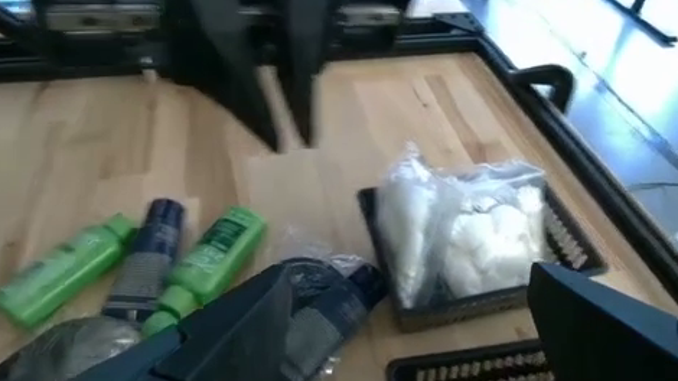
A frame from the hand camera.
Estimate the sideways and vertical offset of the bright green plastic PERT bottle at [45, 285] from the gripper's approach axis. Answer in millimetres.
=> Left by 236 mm, then down by 110 mm.
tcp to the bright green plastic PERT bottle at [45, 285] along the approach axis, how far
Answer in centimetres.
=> Approximately 18.0 cm.
